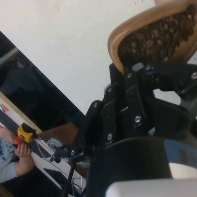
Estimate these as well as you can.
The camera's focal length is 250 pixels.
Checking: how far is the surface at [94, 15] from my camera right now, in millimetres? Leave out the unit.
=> 477
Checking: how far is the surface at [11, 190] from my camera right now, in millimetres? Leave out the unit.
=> 2953
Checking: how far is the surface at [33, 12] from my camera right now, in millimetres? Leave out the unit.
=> 569
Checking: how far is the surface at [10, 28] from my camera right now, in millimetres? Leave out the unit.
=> 663
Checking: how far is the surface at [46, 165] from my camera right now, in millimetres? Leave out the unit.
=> 1607
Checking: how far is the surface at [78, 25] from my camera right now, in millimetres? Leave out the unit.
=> 516
